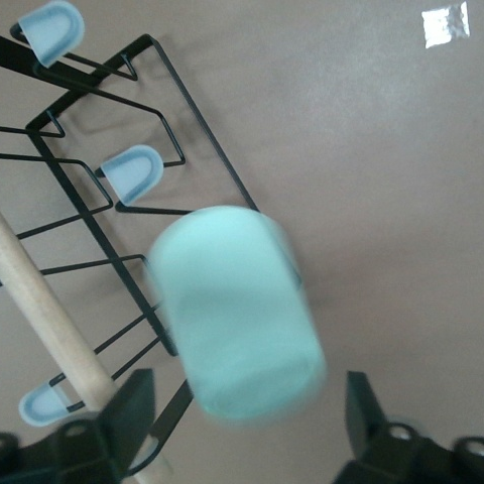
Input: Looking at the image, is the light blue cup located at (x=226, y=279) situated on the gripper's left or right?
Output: Left
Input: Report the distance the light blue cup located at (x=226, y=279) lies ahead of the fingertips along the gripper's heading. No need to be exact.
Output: 1in
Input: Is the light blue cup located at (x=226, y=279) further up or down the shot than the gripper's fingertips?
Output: Up
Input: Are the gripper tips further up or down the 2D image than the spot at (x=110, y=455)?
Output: Up
